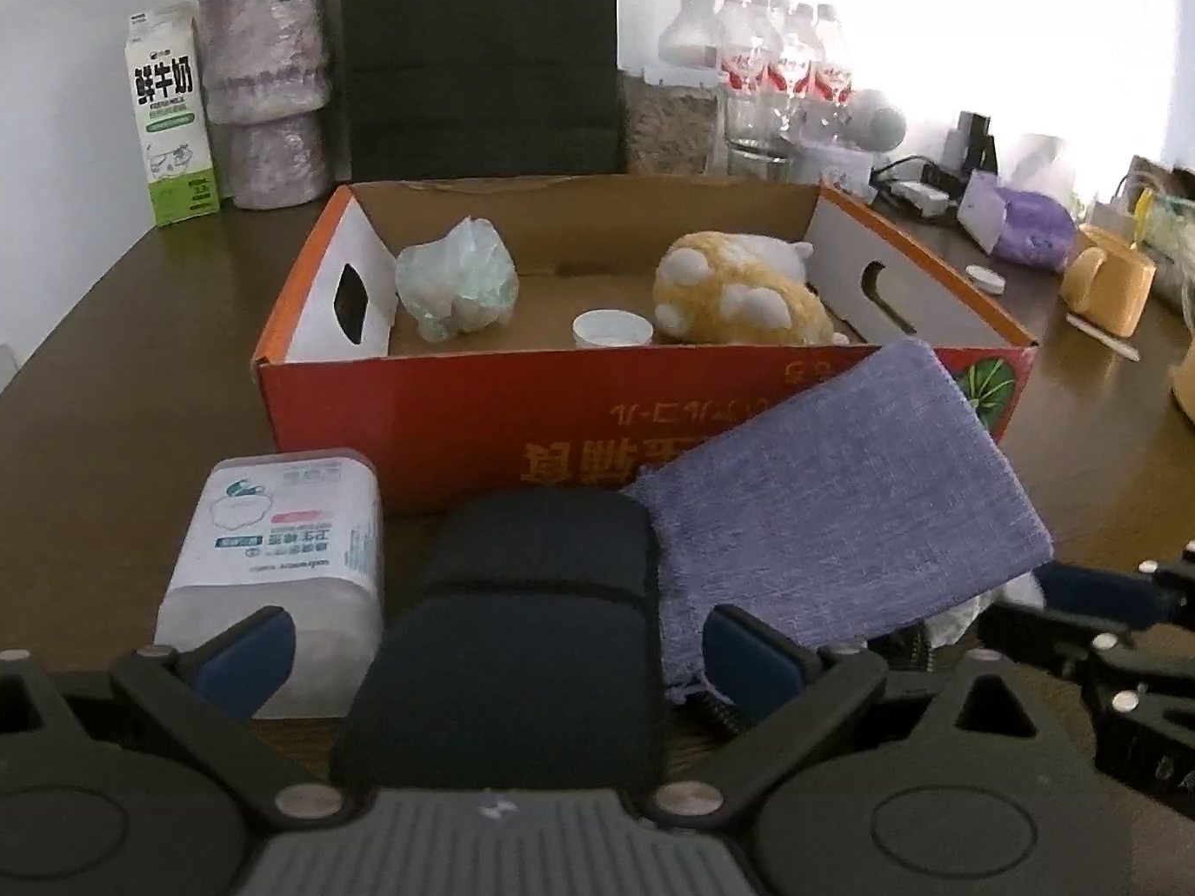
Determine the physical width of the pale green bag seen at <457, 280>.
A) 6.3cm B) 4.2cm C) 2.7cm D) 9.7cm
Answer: A)
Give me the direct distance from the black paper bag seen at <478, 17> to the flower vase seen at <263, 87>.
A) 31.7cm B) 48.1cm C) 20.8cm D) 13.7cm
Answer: C)
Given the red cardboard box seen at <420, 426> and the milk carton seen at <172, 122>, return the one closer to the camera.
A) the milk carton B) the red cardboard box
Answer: B)
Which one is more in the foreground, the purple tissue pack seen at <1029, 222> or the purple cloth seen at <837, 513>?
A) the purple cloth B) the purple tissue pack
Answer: A)
